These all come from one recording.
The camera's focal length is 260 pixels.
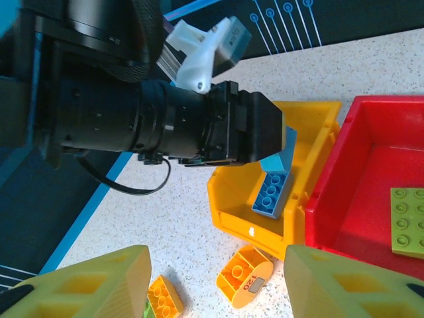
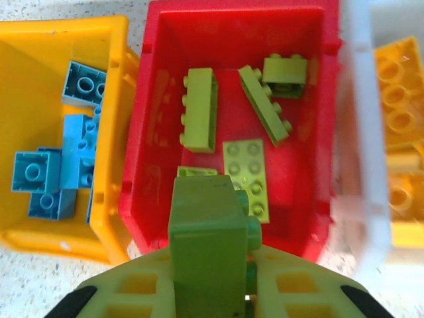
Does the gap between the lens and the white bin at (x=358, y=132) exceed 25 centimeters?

no

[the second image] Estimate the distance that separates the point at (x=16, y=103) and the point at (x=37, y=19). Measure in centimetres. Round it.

14 centimeters

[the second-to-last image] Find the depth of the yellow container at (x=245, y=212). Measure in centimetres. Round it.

36 centimeters

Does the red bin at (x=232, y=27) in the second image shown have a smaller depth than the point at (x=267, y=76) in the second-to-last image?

yes

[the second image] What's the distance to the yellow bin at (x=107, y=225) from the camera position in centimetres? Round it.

16 centimeters

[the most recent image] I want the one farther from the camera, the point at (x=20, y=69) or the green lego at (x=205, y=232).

the point at (x=20, y=69)

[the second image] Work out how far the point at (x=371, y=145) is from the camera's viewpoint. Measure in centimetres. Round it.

14 centimeters

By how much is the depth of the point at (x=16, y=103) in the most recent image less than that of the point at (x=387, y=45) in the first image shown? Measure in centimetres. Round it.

18 centimeters

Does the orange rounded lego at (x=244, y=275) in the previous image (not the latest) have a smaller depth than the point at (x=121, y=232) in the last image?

no

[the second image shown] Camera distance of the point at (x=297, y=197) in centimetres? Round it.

19 centimeters

